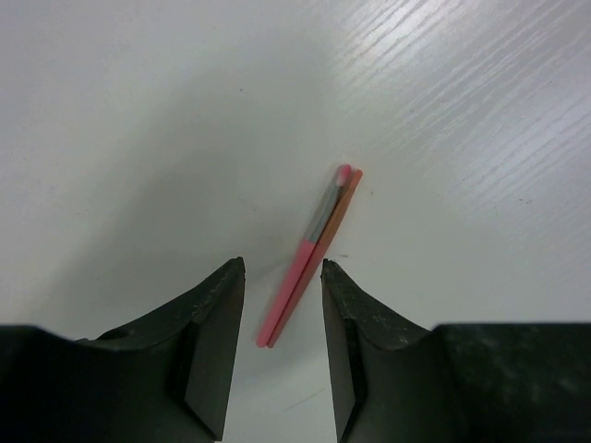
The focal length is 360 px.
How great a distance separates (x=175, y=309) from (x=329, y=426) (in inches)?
6.54

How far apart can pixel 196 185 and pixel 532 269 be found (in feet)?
0.542

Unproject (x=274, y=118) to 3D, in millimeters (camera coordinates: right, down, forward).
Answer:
(-10, -44, 152)

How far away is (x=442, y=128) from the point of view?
15.2 centimetres

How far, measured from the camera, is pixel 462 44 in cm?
14.1

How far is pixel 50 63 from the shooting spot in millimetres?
147

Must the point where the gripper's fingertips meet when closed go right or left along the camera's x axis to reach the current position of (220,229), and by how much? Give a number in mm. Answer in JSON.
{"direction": "left", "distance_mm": 30}

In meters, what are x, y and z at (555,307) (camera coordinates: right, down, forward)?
(0.130, 0.044, 0.181)

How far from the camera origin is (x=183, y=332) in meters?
0.075

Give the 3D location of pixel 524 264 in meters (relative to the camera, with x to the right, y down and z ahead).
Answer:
(0.109, 0.021, 0.173)

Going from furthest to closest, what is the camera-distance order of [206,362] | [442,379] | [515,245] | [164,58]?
[515,245] > [164,58] > [206,362] > [442,379]

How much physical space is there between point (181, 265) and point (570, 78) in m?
0.188

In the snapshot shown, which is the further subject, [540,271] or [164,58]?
[540,271]

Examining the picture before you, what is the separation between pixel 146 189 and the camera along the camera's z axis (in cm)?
16.5

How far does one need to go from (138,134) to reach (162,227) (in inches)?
1.72

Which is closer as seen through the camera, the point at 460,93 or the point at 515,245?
the point at 460,93

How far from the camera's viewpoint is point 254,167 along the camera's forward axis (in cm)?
16.0

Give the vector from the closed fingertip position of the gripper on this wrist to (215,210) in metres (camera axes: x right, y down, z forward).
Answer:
(-0.032, -0.024, 0.018)

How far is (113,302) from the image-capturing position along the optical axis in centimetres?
18.7

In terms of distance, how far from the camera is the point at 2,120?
6.11 inches

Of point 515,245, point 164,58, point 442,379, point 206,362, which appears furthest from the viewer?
point 515,245

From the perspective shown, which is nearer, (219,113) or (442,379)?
(442,379)

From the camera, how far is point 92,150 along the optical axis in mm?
159

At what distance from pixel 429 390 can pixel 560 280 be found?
179mm

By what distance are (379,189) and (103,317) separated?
0.513ft

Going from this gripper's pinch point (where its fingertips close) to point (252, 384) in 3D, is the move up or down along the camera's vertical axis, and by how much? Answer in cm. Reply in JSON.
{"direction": "down", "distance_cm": 7.3}

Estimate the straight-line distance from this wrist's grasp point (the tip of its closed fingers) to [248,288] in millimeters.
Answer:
40
